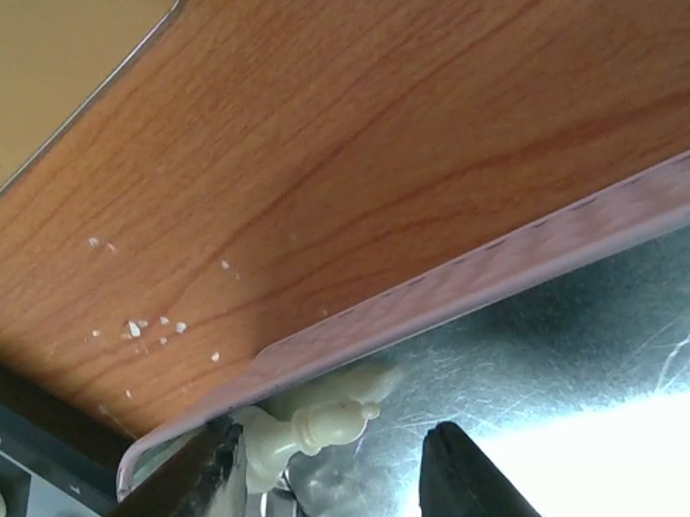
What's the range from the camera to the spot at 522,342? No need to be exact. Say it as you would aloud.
twelve centimetres
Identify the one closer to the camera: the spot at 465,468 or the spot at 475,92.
the spot at 465,468
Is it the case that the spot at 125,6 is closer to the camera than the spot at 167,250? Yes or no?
yes
